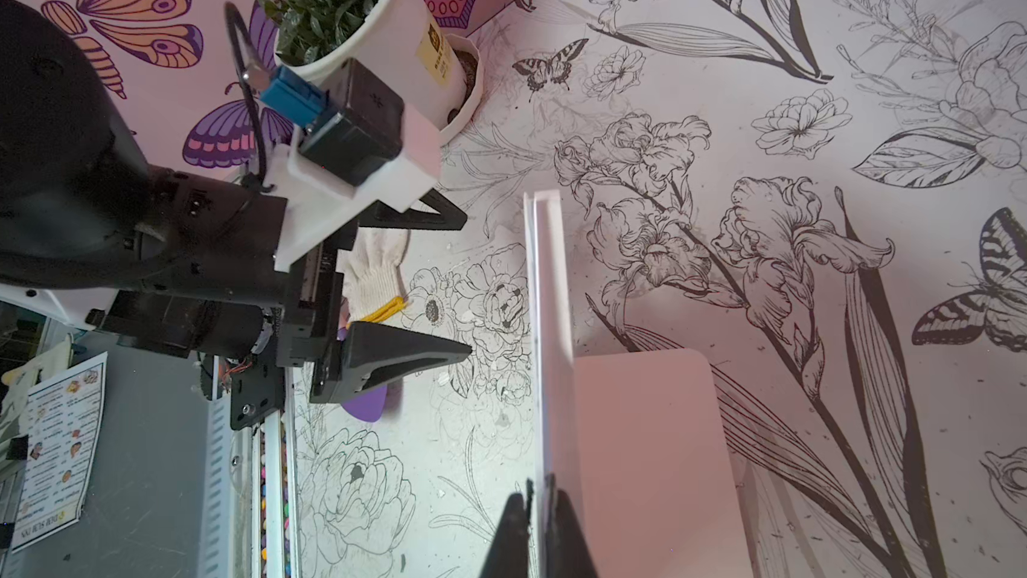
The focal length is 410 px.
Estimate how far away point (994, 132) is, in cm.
26.8
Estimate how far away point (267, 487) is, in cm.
41.0
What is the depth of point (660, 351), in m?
0.30
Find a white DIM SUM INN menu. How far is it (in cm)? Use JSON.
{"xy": [67, 399], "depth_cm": 59.4}
